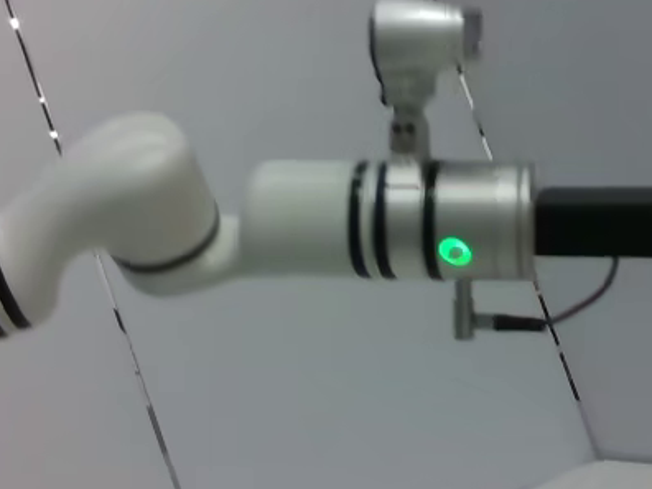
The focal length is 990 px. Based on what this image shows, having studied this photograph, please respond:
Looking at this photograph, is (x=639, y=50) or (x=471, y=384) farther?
(x=471, y=384)

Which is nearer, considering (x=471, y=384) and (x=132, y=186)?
(x=132, y=186)

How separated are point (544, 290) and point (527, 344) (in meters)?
0.059

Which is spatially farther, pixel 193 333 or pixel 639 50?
pixel 193 333

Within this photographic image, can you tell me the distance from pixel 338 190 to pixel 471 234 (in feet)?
0.222

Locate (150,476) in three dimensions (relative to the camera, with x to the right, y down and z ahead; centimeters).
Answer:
(-15.3, 20.4, 89.8)

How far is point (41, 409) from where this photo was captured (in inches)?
34.54

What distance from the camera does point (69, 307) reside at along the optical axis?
0.892 m

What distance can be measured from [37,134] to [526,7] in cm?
44.5

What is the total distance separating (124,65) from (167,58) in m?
0.039

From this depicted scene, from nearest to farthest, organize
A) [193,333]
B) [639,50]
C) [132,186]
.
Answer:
[132,186] → [639,50] → [193,333]

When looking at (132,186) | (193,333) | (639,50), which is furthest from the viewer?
(193,333)

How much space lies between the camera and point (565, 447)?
1.027m

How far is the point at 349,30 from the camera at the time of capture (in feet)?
3.251

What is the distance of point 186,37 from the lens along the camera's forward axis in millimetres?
939

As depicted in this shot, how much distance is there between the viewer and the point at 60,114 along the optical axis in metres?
0.900

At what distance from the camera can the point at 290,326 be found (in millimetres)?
949

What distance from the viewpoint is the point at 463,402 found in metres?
0.996

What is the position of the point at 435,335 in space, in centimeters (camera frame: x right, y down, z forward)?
(11.0, 9.1, 99.5)

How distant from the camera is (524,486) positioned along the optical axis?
1.007 metres

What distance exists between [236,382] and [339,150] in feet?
0.802

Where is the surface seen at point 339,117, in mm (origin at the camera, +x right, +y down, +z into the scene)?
(14, -125, 980)

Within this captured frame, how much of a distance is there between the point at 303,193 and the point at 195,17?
511mm
